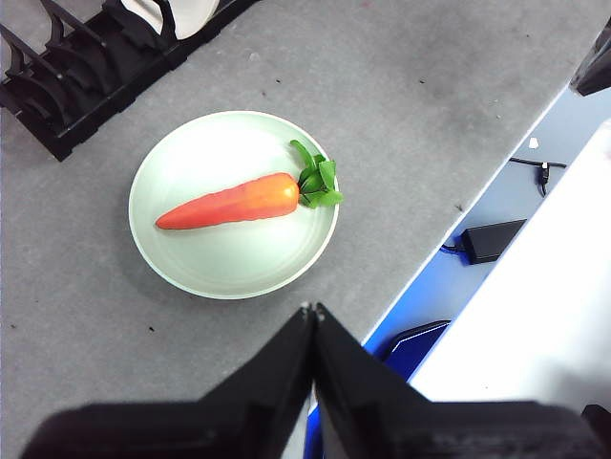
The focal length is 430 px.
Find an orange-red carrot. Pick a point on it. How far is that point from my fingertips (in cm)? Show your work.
Where the fingertips would meet: at (312, 317), depth ≈ 13.3 cm
Orange-red carrot: at (268, 196), depth ≈ 41.2 cm
Forward = object depth - fingertip depth = 41.2 - 13.3 = 27.9 cm
Right of the fingertips ≈ -4.2 cm
Down from the fingertips ≈ -5.9 cm
Distance = √(forward² + right² + down²) = √(27.9² + (-4.2)² + (-5.9)²) = 28.8 cm
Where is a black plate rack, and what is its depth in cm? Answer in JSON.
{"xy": [62, 91], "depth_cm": 45.8}
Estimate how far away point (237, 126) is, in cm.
45.7
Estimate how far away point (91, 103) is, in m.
0.463
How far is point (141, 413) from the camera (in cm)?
5.5
